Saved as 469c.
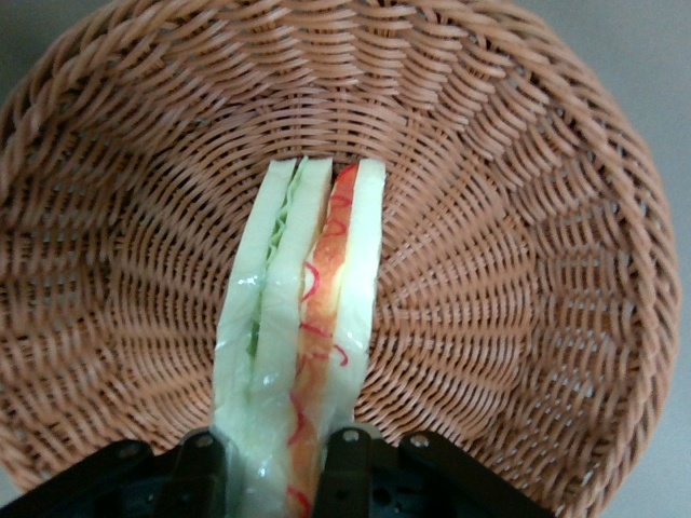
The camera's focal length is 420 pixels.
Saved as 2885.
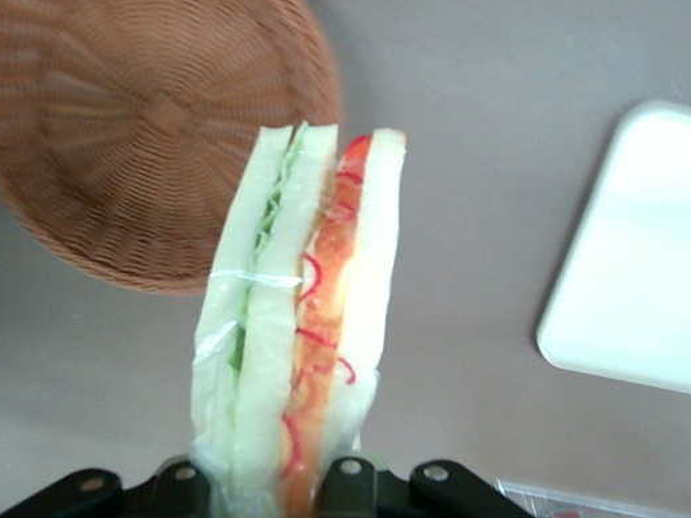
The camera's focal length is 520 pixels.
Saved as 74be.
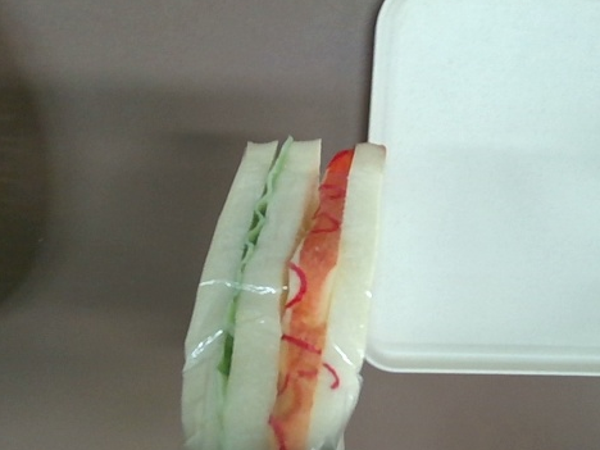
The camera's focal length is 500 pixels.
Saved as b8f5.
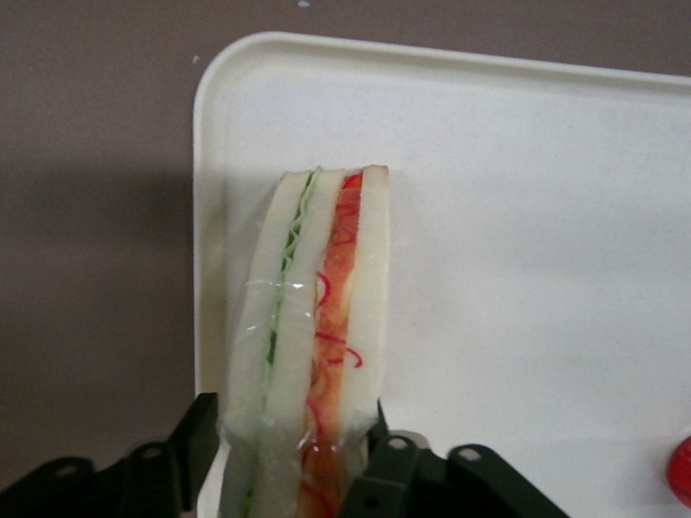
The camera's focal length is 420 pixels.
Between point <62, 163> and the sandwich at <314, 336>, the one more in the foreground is the sandwich at <314, 336>.
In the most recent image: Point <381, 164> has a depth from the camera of 19.3 cm.
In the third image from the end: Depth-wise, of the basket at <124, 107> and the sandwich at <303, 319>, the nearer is the sandwich.
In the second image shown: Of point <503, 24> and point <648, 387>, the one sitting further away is point <648, 387>.
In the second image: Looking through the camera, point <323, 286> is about 13.3 cm away.
